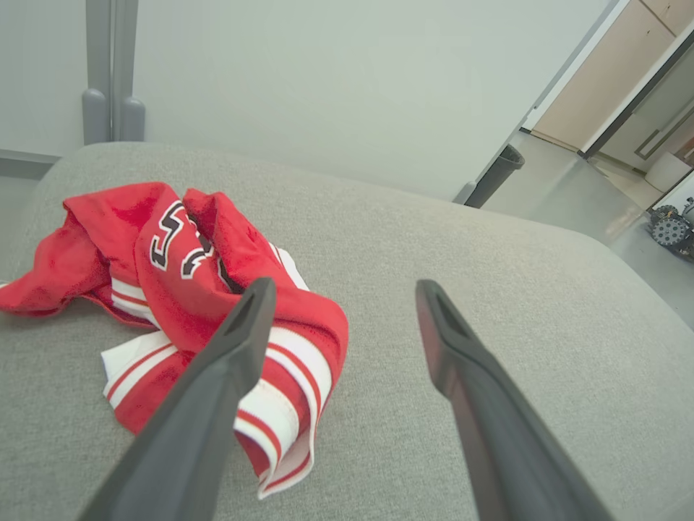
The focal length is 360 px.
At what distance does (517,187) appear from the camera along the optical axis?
231.8 cm

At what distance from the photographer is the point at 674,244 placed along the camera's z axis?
8.499 ft

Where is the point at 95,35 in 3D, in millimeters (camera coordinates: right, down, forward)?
(-436, -391, 578)

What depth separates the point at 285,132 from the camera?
0.83 m

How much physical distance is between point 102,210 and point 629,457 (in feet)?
1.81

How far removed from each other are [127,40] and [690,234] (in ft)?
11.27

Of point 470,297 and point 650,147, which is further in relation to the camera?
point 650,147

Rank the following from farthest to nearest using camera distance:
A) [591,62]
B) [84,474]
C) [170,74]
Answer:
[591,62]
[170,74]
[84,474]

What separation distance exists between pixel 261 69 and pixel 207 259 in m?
0.63

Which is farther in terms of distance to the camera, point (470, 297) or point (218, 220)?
point (470, 297)

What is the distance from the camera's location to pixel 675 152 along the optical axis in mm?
3968

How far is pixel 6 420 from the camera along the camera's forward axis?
0.20 meters

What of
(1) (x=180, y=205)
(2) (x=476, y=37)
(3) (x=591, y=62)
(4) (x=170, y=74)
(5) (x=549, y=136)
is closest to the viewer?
(1) (x=180, y=205)

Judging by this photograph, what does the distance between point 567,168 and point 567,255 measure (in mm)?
3076

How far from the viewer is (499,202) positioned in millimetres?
2014

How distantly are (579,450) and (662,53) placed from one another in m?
4.34

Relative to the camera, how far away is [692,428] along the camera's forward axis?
474mm

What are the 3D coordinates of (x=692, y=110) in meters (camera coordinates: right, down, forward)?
(3.587, -1.556, 3.639)

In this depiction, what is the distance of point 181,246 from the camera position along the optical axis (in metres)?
0.22

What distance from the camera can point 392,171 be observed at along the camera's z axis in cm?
103.0

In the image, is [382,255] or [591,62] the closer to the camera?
[382,255]

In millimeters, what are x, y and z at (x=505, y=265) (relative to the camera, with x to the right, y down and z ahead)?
(234, 8, 532)

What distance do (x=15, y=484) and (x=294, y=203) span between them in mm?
333
